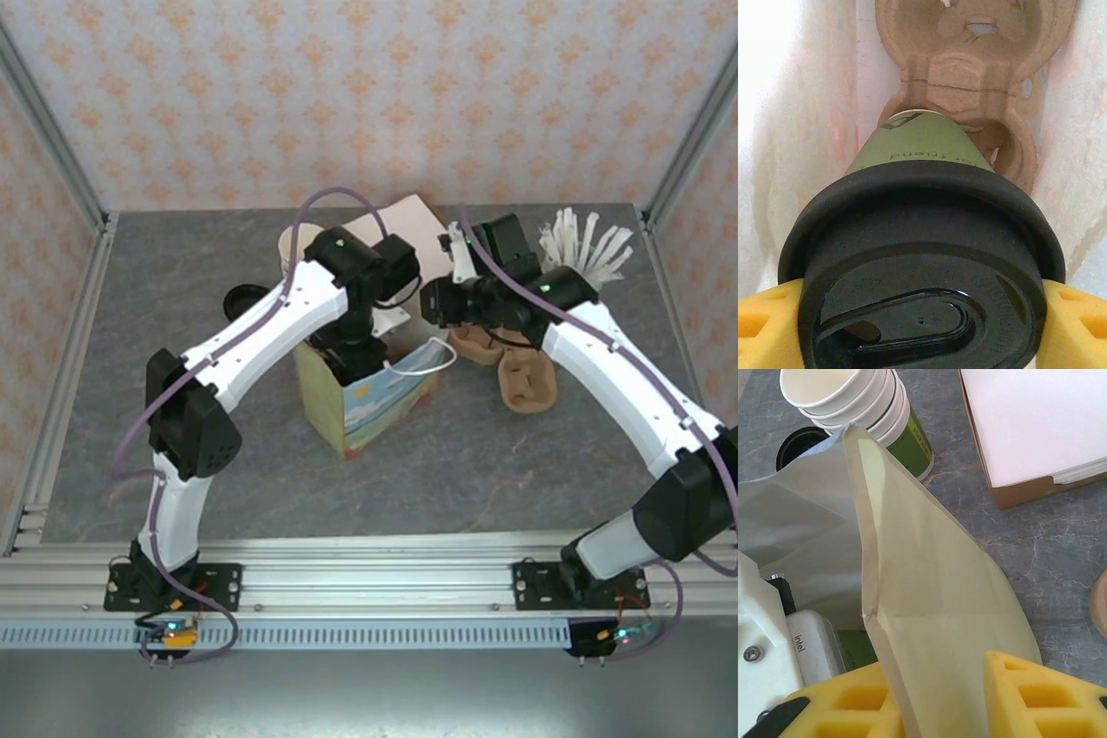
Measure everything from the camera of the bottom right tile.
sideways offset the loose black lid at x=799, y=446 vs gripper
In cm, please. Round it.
Left 20 cm

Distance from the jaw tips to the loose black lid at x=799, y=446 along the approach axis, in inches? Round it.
Roughly 14 in

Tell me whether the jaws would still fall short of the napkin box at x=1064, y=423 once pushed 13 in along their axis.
No

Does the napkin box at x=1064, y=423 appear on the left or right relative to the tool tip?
Right

